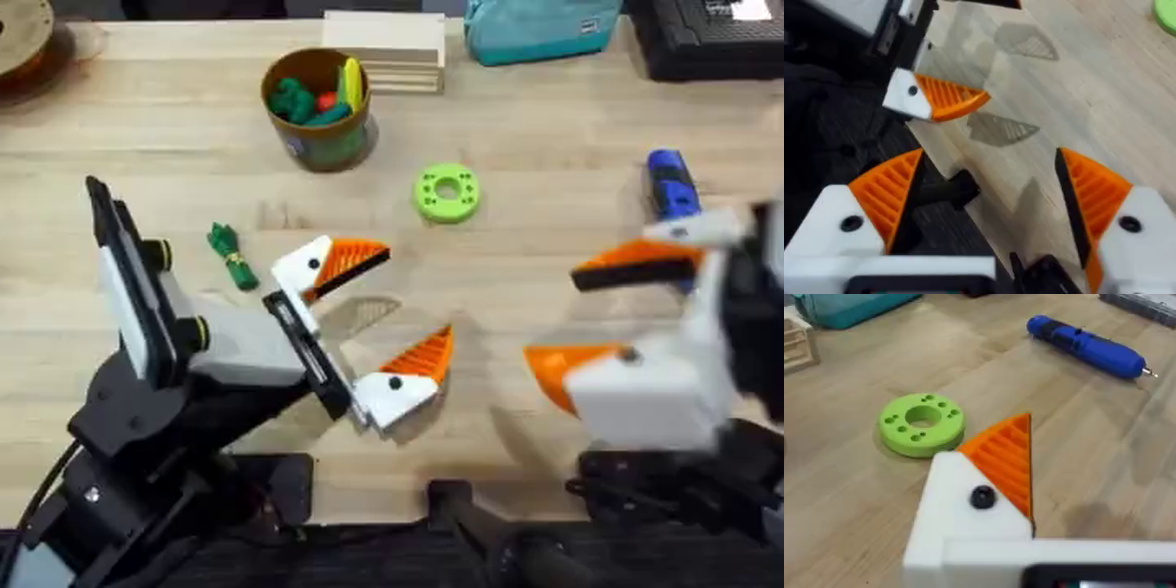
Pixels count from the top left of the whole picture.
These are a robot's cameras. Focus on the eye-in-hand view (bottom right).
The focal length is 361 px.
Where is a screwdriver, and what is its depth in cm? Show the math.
Position in the image: (1089, 346)
Endpoints: (1083, 360), (1094, 335)
Size in the image = √((1094 - 1083)² + (360 - 335)²) = 27 px
Physical size ≈ 4.3 cm
Depth = focal length · physical size / size in the image = 361 · 4.3 / 27 = 57.5 cm
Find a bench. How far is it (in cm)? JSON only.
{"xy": [1112, 449], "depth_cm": 43.4}
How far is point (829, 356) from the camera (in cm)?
48.4
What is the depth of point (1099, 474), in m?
0.397
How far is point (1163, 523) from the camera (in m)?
0.358
